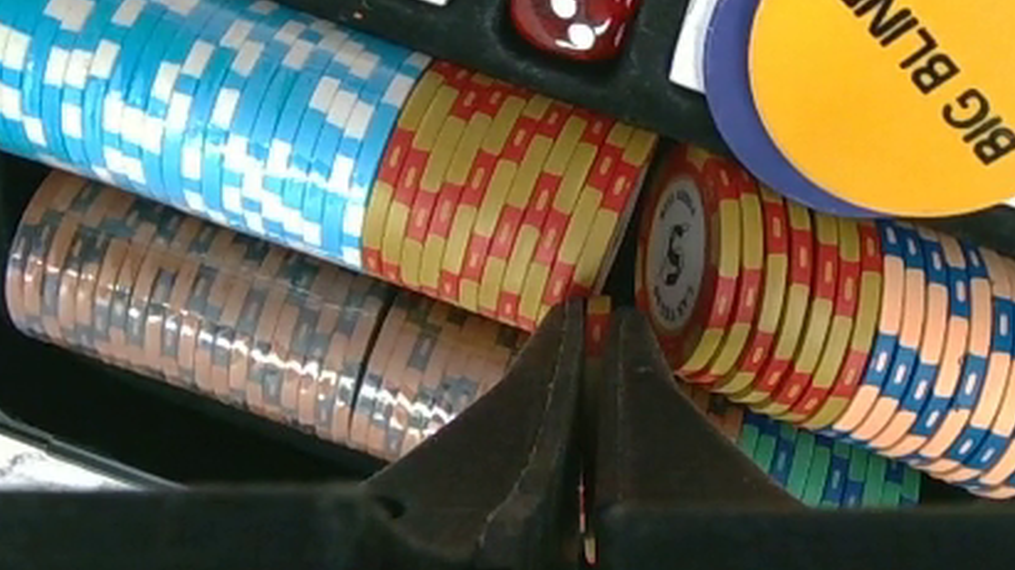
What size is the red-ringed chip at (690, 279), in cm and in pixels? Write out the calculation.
Physical size ≈ 3.6 cm
Edge pixels: (690, 149), (690, 373)
Size in the image = 373 − 149 = 224 px
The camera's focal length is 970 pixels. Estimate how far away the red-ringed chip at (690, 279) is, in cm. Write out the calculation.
Depth = focal length × physical size ÷ size in the image = 970 × 3.6 ÷ 224 = 15.6 cm
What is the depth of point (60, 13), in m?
0.147
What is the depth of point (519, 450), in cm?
8.9
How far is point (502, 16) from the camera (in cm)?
15.2
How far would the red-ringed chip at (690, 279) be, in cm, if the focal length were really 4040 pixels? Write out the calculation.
Depth = focal length × physical size ÷ size in the image = 4040 × 3.6 ÷ 224 = 64.9 cm
